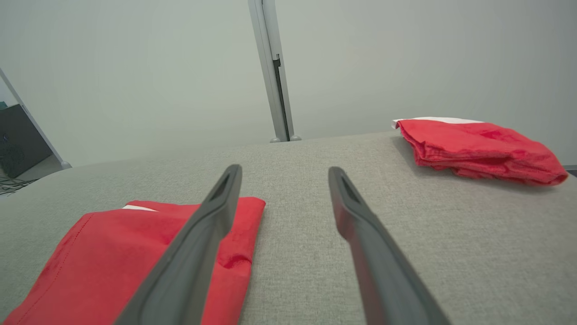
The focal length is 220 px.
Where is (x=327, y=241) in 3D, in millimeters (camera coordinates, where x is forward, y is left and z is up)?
(221, -40, -83)

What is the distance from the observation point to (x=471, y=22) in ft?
1.800

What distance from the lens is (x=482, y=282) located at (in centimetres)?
17.0

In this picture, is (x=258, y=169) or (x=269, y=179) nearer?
(x=269, y=179)

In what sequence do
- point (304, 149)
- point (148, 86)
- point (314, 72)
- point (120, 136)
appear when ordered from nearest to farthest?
1. point (304, 149)
2. point (314, 72)
3. point (148, 86)
4. point (120, 136)

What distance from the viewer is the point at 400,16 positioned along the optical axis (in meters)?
0.563

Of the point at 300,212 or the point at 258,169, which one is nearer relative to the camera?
the point at 300,212

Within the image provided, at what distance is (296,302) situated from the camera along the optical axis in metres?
0.178

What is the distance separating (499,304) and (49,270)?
1.318ft

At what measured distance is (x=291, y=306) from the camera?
0.579ft

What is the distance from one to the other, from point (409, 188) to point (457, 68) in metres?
0.552

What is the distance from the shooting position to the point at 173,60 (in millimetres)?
682

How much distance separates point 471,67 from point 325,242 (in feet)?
2.292

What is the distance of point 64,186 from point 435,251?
0.665 meters

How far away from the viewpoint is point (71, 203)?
0.372 metres

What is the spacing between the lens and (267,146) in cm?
45.2

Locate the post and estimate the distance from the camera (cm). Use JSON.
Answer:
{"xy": [273, 67], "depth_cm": 67.0}

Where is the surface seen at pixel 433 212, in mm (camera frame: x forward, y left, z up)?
(235, -159, -58)
